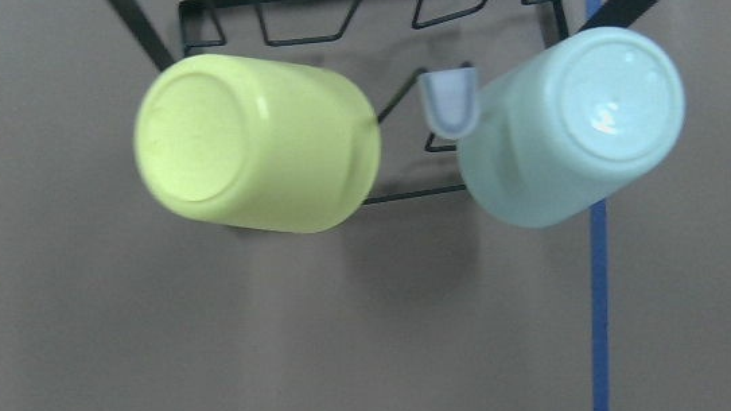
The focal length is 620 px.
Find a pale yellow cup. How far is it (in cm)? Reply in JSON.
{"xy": [249, 143], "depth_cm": 21.0}
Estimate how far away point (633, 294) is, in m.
0.384
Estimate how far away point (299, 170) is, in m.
0.228
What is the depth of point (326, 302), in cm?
37.5
